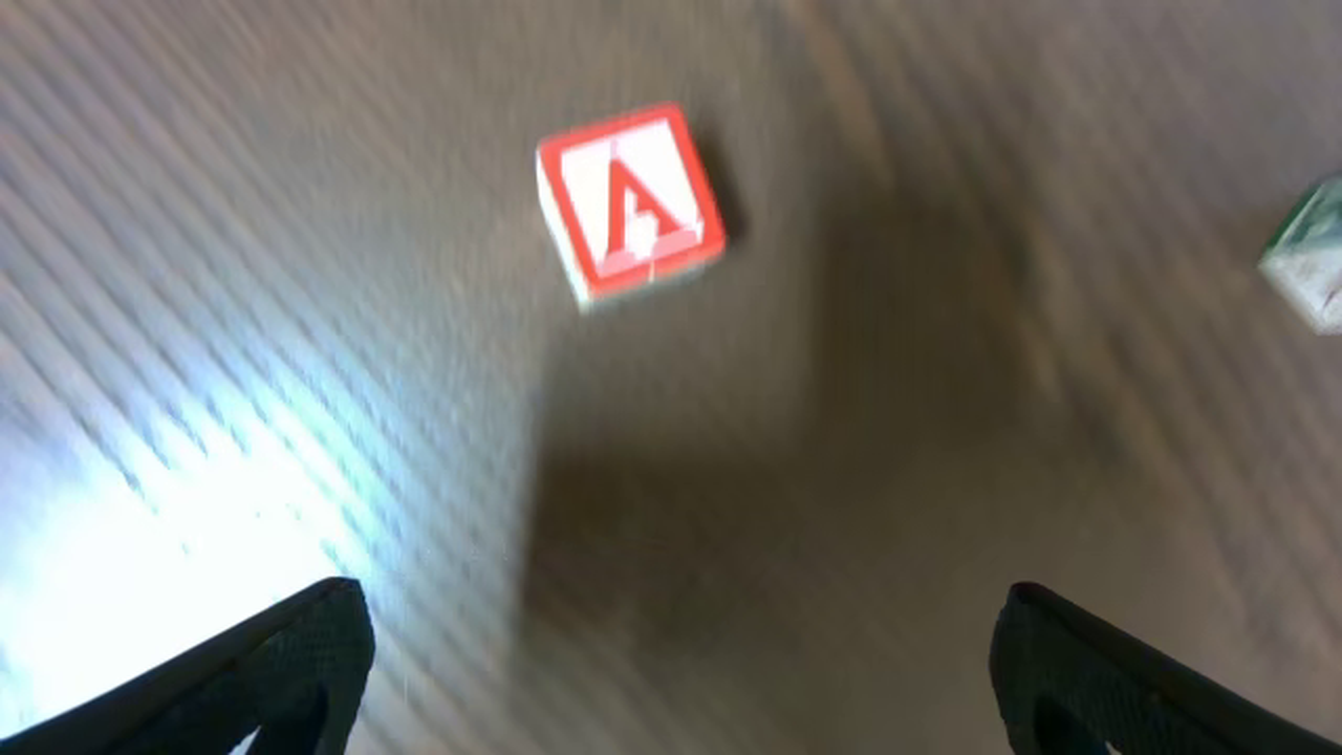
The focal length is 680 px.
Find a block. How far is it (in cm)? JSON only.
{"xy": [625, 196], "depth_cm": 12.9}
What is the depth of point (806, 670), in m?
0.169
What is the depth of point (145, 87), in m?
0.141
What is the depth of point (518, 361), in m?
0.155
